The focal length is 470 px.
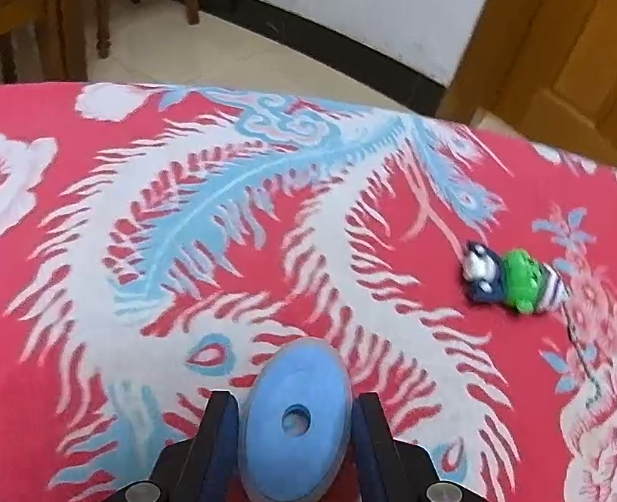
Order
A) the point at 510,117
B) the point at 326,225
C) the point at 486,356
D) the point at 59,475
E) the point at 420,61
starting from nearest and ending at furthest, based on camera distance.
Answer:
the point at 59,475 < the point at 486,356 < the point at 326,225 < the point at 420,61 < the point at 510,117

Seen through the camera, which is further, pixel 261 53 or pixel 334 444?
pixel 261 53

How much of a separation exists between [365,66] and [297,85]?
0.762ft

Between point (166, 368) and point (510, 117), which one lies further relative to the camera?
point (510, 117)

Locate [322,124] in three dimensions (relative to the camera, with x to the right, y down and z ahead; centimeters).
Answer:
(0.7, -6.5, 23.5)

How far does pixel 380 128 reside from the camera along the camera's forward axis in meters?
0.24

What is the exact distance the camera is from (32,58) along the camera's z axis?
1.22 metres

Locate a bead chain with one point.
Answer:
(513,283)

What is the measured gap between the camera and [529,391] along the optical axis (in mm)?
155

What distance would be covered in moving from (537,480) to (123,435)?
0.443 ft

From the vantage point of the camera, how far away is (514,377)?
0.16 m

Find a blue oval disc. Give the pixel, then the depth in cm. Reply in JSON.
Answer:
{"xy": [294, 434], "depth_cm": 12.3}

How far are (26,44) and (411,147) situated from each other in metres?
1.59

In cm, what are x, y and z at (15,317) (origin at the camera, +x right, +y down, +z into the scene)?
(-9.7, 2.1, 13.2)

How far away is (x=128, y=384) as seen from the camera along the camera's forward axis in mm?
128

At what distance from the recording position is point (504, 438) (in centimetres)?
14.1

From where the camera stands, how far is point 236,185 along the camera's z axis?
0.631 feet

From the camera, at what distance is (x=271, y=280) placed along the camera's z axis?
16.4 centimetres

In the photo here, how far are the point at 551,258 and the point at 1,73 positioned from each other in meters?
1.53
